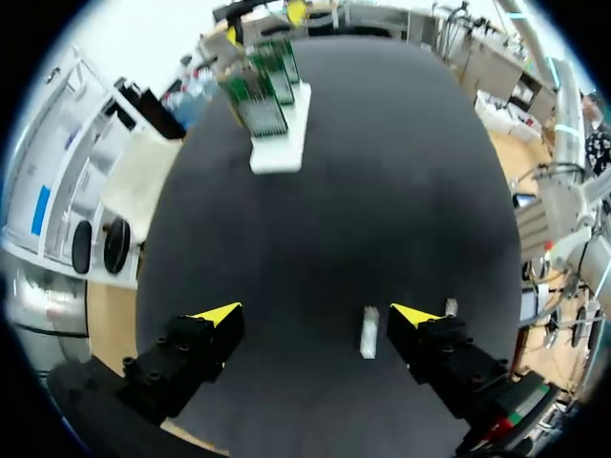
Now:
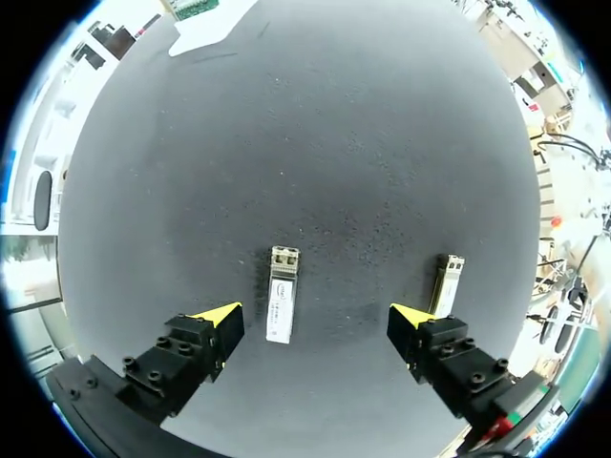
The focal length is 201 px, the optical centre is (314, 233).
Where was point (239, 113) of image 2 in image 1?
[335, 240]
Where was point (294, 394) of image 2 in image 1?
[375, 389]
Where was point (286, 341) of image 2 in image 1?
[373, 356]
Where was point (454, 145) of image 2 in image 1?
[451, 241]
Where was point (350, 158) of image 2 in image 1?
[397, 265]
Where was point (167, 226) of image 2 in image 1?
[299, 306]
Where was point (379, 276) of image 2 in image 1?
hidden
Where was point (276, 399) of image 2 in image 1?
[364, 394]
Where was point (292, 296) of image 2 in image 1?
[377, 333]
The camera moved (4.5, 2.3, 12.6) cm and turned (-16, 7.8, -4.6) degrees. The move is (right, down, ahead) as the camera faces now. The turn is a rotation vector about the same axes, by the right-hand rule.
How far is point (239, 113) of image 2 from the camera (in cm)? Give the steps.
Same point in image 1: (335, 240)
Lens distortion: too large to triangulate
Estimated depth ~ 11.1 cm
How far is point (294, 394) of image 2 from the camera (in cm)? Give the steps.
Same point in image 1: (375, 389)
Lens distortion: too large to triangulate
Estimated depth ~ 10.3 cm
